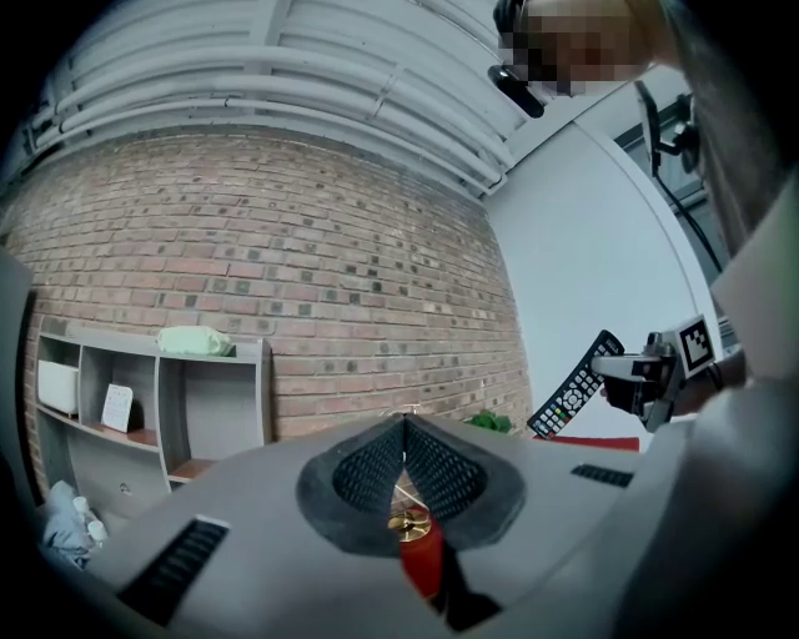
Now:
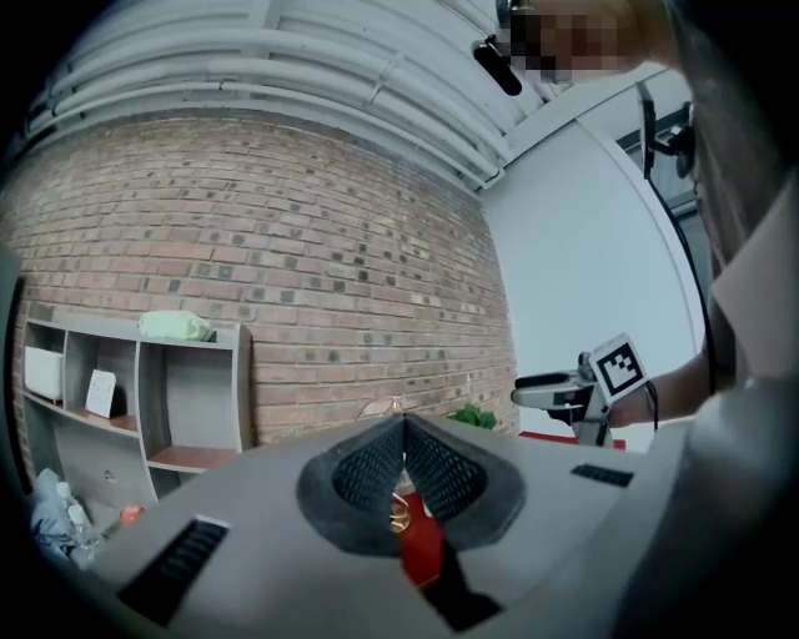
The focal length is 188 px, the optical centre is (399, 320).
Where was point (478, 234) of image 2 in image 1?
[485, 240]
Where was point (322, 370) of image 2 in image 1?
[341, 380]
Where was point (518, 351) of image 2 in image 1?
[529, 354]
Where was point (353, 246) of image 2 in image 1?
[366, 258]
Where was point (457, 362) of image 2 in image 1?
[470, 368]
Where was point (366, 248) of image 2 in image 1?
[378, 260]
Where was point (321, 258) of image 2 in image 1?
[336, 271]
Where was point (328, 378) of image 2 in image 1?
[347, 388]
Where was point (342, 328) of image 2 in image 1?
[359, 339]
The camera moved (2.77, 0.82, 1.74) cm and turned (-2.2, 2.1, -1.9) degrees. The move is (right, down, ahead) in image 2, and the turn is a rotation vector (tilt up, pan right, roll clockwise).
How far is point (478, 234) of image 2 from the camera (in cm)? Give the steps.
Same point in image 1: (485, 240)
Lens distortion: too large to triangulate
Depth by eye ≈ 126.4 cm
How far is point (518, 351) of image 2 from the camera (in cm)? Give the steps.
Same point in image 1: (529, 354)
Lens distortion: too large to triangulate
Depth by eye ≈ 115.3 cm
